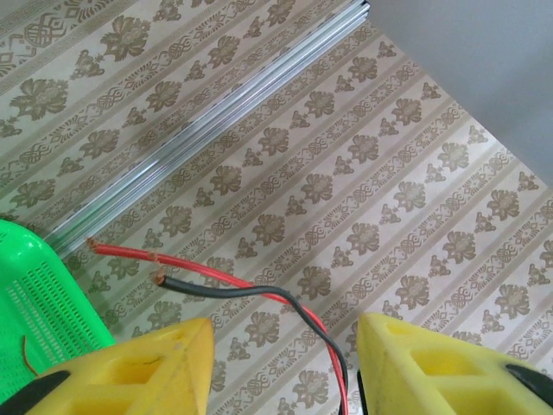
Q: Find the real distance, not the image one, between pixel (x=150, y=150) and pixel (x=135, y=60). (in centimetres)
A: 22.6
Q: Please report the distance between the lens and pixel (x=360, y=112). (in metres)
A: 0.748
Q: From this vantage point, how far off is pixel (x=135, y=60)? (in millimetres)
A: 487
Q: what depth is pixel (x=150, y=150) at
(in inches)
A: 26.9
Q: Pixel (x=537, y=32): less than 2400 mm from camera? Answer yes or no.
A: Yes
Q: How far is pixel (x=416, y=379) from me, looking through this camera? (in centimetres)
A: 6.1
